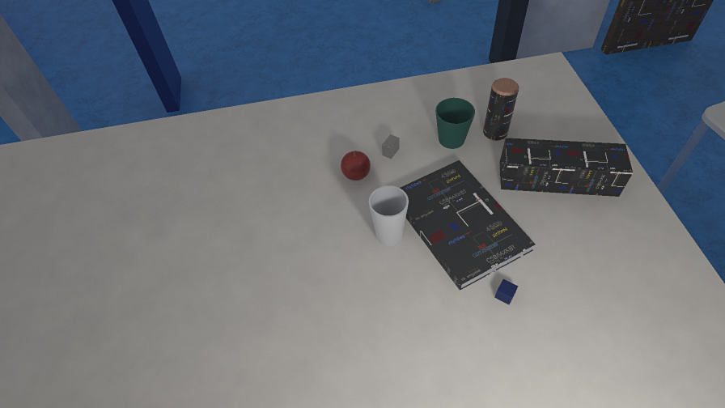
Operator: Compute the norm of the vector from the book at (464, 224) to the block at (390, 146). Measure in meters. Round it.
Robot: 0.23 meters
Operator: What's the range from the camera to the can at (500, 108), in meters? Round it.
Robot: 1.01 meters
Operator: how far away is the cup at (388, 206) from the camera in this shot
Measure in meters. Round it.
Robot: 0.92 meters
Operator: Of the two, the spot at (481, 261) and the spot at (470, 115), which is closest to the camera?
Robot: the spot at (481, 261)
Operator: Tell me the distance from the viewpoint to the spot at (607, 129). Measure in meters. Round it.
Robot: 1.09 meters
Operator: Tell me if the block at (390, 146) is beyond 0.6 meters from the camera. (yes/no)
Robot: yes
